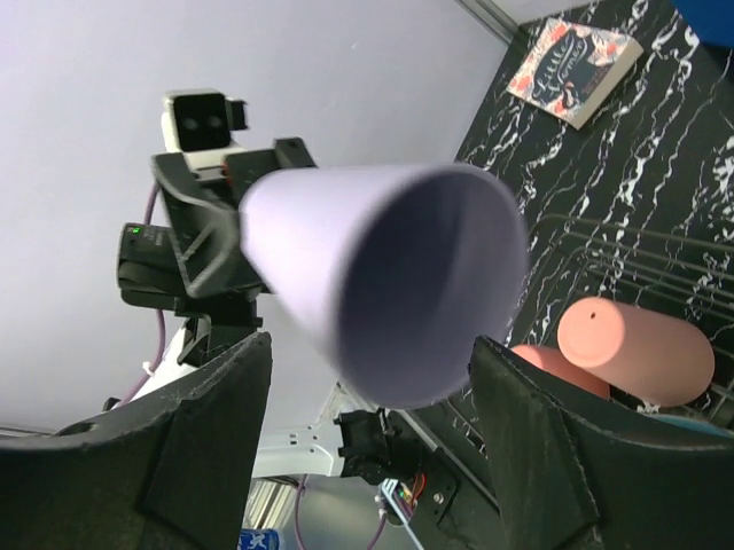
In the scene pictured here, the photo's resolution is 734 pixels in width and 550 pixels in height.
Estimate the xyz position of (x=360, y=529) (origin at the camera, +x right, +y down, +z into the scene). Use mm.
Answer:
(-18, 420, 748)

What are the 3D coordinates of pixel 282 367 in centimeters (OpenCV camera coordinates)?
(-17.9, 17.6, 90.6)

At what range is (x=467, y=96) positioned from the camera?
0.898 meters

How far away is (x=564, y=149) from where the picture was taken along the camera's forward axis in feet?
2.192

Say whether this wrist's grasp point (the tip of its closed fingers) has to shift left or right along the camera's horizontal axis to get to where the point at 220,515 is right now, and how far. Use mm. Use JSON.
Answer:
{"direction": "left", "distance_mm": 32}

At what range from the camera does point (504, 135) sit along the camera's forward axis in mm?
797

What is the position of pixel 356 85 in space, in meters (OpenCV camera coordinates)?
(-0.028, -0.349, 0.803)

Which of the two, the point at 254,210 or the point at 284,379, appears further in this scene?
the point at 284,379

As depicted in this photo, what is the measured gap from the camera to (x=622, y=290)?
1.714ft

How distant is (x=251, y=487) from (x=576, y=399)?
3.962 ft

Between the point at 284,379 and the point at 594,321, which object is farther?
the point at 284,379

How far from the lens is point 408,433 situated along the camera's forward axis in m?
0.730

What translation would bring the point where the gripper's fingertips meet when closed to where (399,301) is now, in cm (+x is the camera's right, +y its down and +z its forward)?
(1.5, -0.9, 5.6)

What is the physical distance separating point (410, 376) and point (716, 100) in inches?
21.84

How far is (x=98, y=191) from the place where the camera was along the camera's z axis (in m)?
0.689

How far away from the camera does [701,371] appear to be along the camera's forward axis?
39.4 cm

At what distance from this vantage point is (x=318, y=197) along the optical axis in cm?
17.5

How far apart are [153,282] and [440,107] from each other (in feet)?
2.280

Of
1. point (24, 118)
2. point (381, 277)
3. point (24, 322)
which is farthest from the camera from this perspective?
point (24, 322)

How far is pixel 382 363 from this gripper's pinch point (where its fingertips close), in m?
0.042

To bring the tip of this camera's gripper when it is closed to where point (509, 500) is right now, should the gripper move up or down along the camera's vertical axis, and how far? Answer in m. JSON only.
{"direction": "down", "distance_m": 0.032}

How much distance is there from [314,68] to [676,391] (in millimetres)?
698

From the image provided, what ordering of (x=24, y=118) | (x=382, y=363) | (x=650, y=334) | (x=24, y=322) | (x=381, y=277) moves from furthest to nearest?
(x=24, y=322), (x=24, y=118), (x=650, y=334), (x=381, y=277), (x=382, y=363)

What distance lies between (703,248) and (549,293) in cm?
18.3

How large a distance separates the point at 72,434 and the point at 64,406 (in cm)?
86.2

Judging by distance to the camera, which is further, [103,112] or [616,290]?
[103,112]

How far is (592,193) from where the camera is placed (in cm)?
60.3
